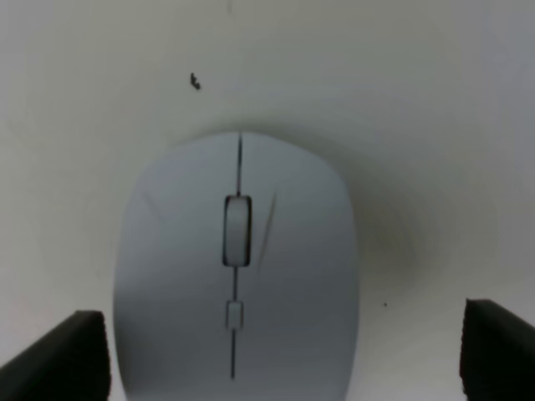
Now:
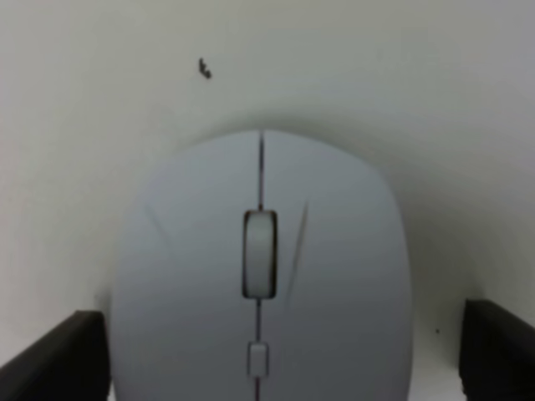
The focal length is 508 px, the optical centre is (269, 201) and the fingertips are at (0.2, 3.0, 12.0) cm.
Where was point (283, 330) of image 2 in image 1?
[254, 290]
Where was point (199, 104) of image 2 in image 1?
[190, 110]
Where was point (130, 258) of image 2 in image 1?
[131, 232]
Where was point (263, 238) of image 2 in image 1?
[240, 218]
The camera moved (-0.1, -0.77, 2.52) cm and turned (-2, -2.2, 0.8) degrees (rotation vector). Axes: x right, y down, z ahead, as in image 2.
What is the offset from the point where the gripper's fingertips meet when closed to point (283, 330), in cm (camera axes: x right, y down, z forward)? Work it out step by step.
Same point in image 1: (254, 290)
Lens distortion: small
Without the rotation = (254, 290) rotated by (2, 2.2, -0.8) degrees = (275, 272)
Disparity in y = 272 − 330 = -58 px
Pixels from centre = 272 − 201 = 71 px
Depth = (focal length × move down − pixels from centre × move ahead) / disparity = (508 × (-0.77) − 71 × 2.52) / (-58) = (-391.16 − 178.92) / (-58) = -570.08 / (-58) = 9.8 cm
Right of the camera = (x − centre x) × depth / focal length = (283 − 269) × 9.8 / 508 = 0.3 cm
Down from the camera = (y − centre y) × depth / focal length = (330 − 201) × 9.8 / 508 = 2.5 cm
Offset = (right, down, depth) − fingertips = (0.3, 2.5, 9.8) − (0.2, 3.0, 12.0) = (0.1, -0.5, -2.2) cm
Between the fingers? maybe
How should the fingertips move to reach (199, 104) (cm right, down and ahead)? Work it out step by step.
Same point in image 1: (190, 110)
Lens distortion: small
Without the rotation = (190, 110) rotated by (2, 2.2, -0.8) degrees = (208, 93)
Disparity in y = 93 − 104 = -11 px
Pixels from centre = 93 − 201 = -108 px
Depth = (focal length × move down − pixels from centre × move ahead) / disparity = (508 × (-0.77) − (-108) × 2.52) / (-11) = (-391.16 − (-272.16)) / (-11) = -119 / (-11) = 10.8 cm
Right of the camera = (x − centre x) × depth / focal length = (199 − 269) × 10.8 / 508 = -1.5 cm
Down from the camera = (y − centre y) × depth / focal length = (104 − 201) × 10.8 / 508 = -2.1 cm
Offset = (right, down, depth) − fingertips = (-1.5, -2.1, 10.8) − (0.2, 3.0, 12.0) = (-1.7, -5.1, -1.2) cm
Between the fingers? no
